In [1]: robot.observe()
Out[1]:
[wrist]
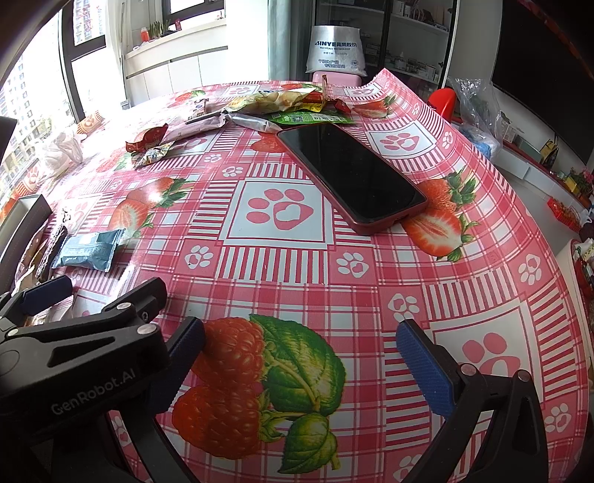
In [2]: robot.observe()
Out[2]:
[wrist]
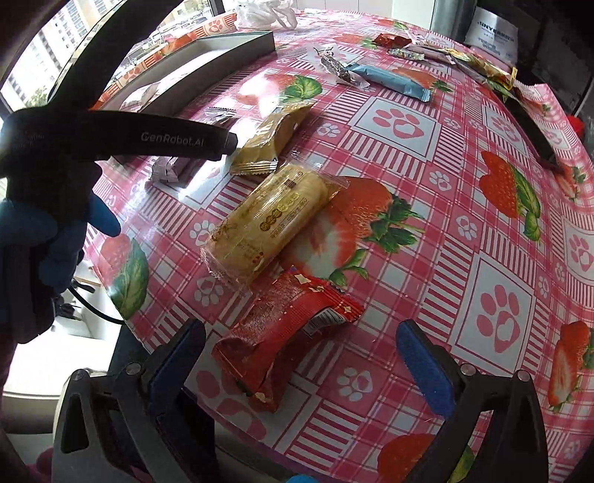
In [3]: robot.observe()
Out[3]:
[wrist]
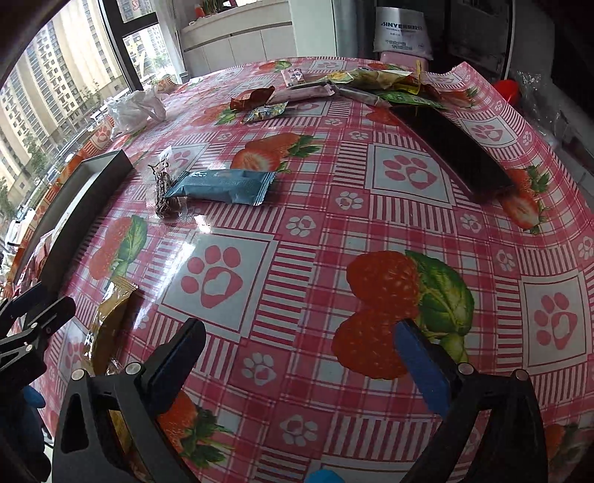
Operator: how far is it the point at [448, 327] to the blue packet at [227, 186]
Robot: Just about 17.4 cm.
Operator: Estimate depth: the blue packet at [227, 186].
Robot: 16.1 cm, roughly.
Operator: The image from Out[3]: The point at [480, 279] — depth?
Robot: Approximately 11.2 cm.
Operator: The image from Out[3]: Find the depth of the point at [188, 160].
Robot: It's about 21.6 cm away.
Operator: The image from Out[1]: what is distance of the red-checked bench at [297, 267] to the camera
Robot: Roughly 13.1 cm.
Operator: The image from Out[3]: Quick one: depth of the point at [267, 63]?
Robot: Around 39.7 cm.
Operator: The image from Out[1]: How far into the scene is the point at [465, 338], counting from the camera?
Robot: Close to 9.8 cm.
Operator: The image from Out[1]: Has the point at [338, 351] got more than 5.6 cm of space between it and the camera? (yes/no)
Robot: Yes
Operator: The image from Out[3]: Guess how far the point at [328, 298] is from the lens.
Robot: Its depth is about 12.2 cm.
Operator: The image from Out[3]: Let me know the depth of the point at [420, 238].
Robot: It's about 13.3 cm away.
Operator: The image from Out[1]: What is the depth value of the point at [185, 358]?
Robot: Roughly 8.0 cm from the viewpoint.
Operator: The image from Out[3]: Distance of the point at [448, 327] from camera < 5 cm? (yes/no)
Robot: No
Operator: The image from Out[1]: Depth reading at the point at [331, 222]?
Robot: The camera is 15.2 cm from the point at [331, 222].
